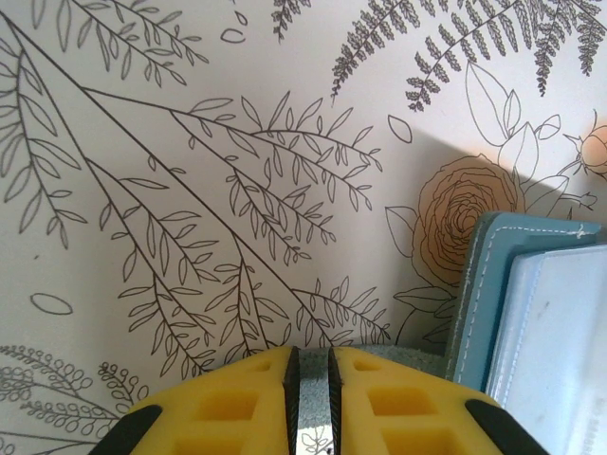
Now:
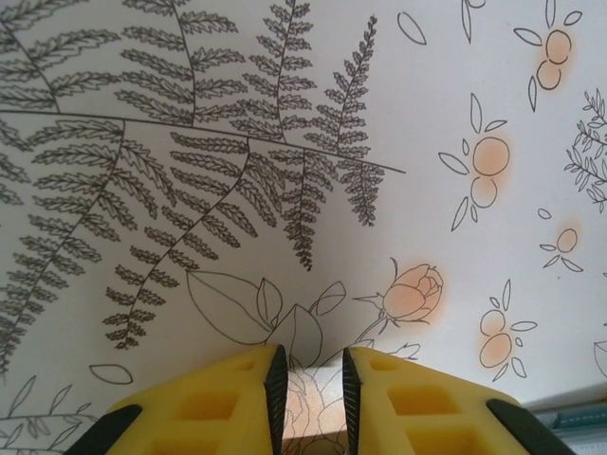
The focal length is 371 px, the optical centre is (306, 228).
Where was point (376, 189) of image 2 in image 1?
[597, 45]
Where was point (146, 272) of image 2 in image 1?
[443, 50]
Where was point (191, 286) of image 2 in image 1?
[467, 75]
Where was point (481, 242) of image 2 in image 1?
out of view
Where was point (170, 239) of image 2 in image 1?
[464, 29]
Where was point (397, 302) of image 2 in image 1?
[591, 151]
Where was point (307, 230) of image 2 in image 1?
[548, 61]
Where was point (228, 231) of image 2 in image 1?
[500, 39]
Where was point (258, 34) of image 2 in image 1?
out of view
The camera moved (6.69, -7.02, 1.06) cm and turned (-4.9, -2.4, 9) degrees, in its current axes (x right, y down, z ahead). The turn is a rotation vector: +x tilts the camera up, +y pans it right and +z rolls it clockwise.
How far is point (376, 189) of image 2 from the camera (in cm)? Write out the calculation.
Same point in image 1: (597, 45)
Lens distortion: small
With the camera's turn undone = (597, 45) rotated by (4.9, 2.4, -9) degrees = (602, -53)
Shift in y = -53 - 189 = -242 px
Pixels from centre = -53 - 228 = -281 px
Depth = (focal length * move down - pixels from centre * move ahead) / shift = (371 * (-7.02) - (-281) * 1.06) / (-242) = (-2604.42 - (-297.86)) / (-242) = -2306.56 / (-242) = 9.5 cm
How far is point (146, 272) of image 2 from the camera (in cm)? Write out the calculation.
Same point in image 1: (443, 50)
Lens distortion: small
With the camera's turn undone = (443, 50) rotated by (4.9, 2.4, -9) degrees = (434, -16)
Shift in x = 434 - 146 = 288 px
Pixels from centre = 434 - 306 = 128 px
Depth = (focal length * move right - pixels from centre * move ahead) / shift = (371 * 6.69 - 128 * 1.06) / 288 = (2481.99 - 135.68) / 288 = 2346.31 / 288 = 8.1 cm
